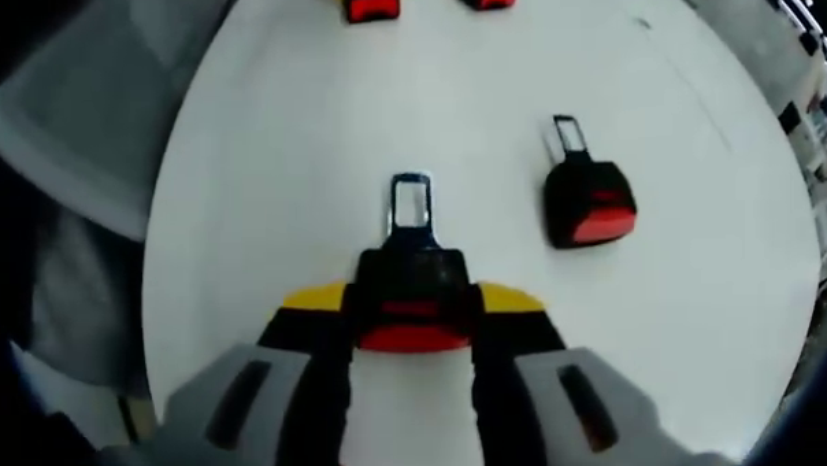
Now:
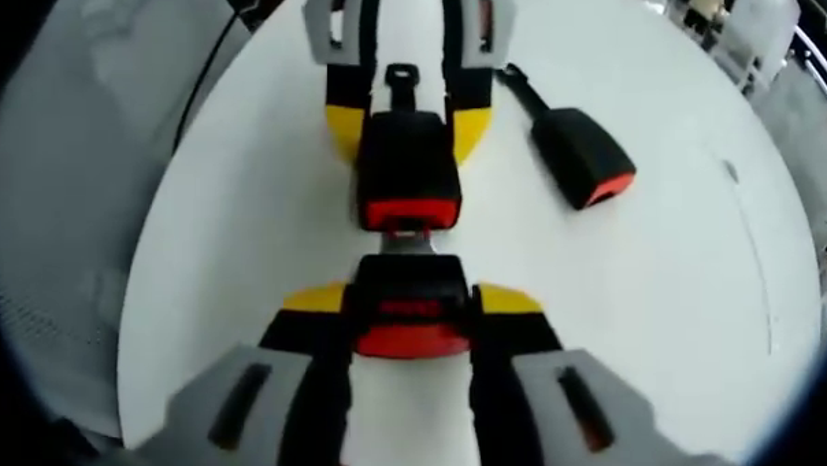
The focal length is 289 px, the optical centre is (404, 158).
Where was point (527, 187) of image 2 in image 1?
[445, 4]
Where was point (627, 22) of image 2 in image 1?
out of view
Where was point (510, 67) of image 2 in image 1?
out of view
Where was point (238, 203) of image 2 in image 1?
[271, 32]
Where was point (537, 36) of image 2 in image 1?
out of view
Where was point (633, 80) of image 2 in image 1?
out of view
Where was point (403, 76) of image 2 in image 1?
out of view
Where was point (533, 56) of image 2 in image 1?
out of view
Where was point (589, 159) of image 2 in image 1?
out of view
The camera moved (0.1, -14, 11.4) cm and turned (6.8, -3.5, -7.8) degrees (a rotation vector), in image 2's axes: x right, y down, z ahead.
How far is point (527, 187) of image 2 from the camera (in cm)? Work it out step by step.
Match in image 1: (445, 4)
Lens distortion: too large to triangulate
Estimated depth ≈ 17.2 cm
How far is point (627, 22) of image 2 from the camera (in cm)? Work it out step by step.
Match in image 1: out of view, so can't triangulate
Estimated depth ≈ 45.3 cm
